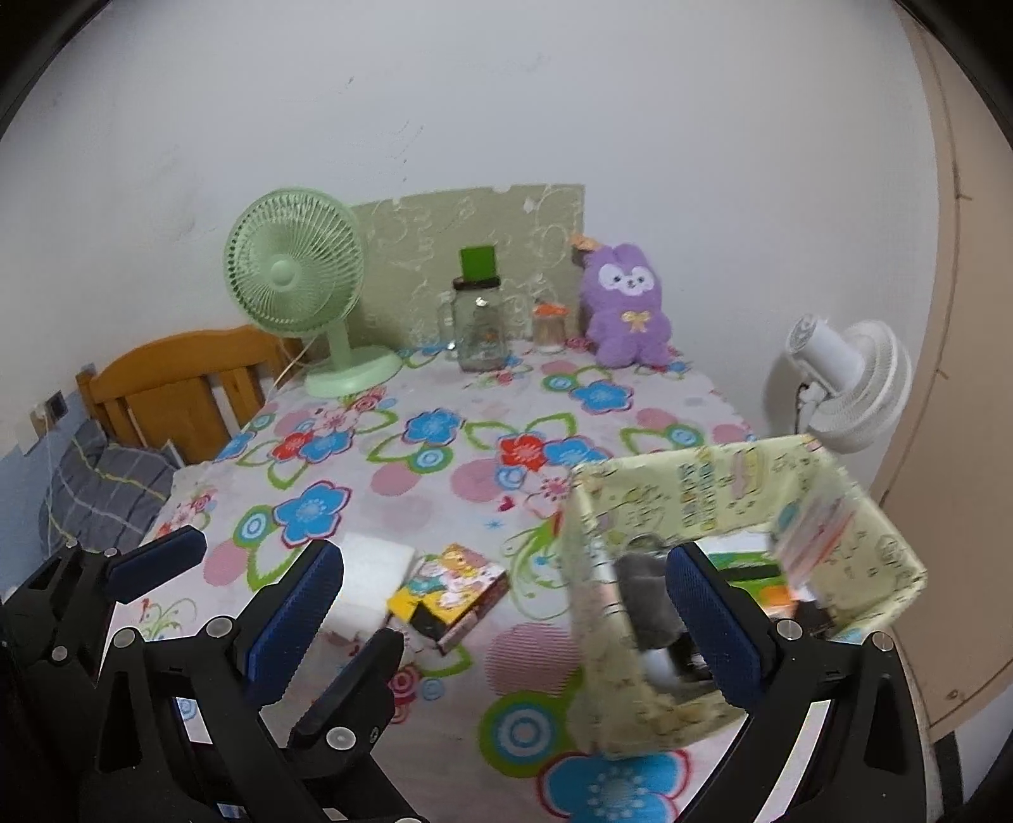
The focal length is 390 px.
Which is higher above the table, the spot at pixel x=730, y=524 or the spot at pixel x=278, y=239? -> spot at pixel x=278, y=239
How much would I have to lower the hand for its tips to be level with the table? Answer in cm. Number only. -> 13.8
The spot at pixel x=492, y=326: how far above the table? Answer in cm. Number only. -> 6.9
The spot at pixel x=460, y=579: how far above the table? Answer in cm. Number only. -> 2.4
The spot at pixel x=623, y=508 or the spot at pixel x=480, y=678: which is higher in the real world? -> spot at pixel x=623, y=508
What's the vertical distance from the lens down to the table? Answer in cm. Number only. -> 23.9
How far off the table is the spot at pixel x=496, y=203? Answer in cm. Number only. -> 24.9
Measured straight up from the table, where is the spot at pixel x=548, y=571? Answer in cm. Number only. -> 0.0
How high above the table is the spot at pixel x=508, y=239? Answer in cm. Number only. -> 18.4
